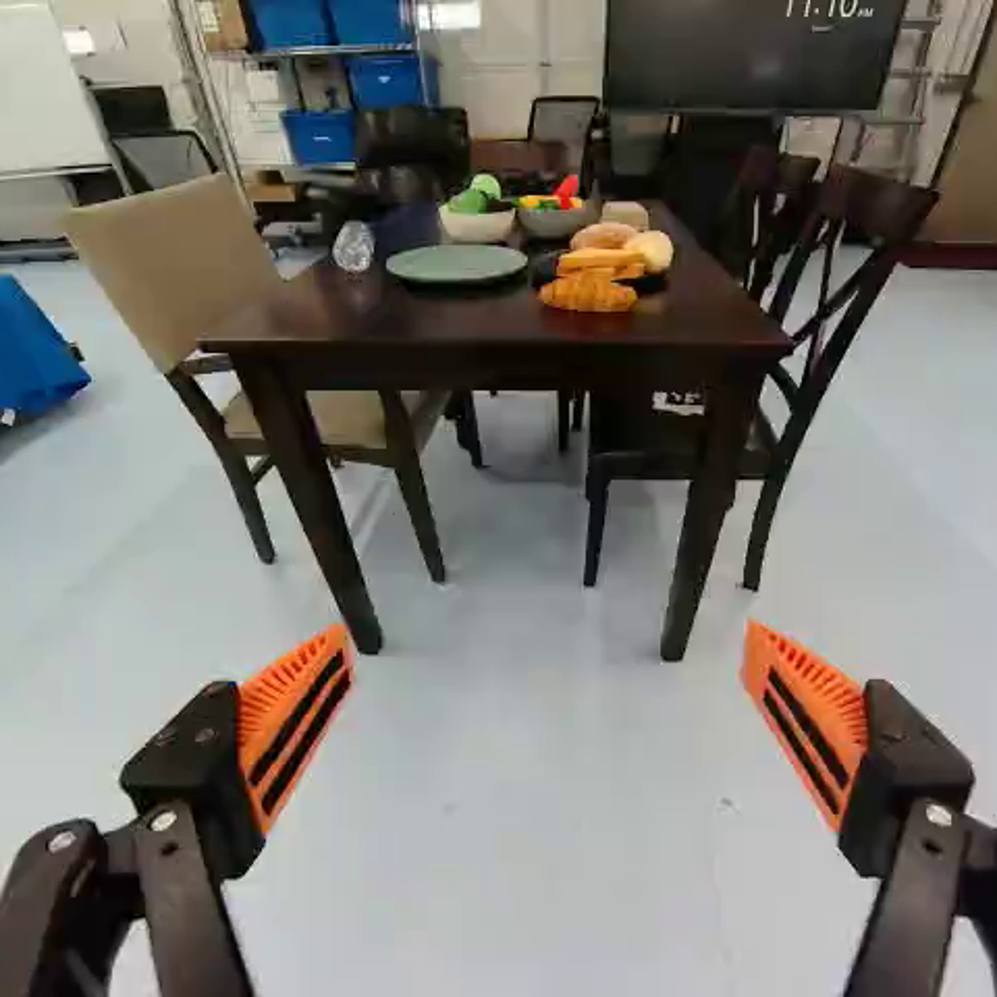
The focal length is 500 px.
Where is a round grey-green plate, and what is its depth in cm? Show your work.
Location: (457, 264)
Endpoints: (387, 264), (526, 264)
Span in pixels = 526 − 387 = 139 px
Actual span ≈ 24.1 cm
Distance = focal length × actual span ÷ span in pixels = 500 × 24.1 ÷ 139 = 86.7 cm
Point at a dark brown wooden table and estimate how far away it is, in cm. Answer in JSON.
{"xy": [466, 322], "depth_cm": 67.9}
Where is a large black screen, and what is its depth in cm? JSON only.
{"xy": [755, 59], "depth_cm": 298.4}
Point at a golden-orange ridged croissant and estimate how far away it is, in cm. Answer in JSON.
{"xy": [584, 295], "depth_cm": 70.2}
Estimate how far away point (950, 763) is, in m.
0.109
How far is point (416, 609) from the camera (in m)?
1.182
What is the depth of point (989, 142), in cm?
383.8
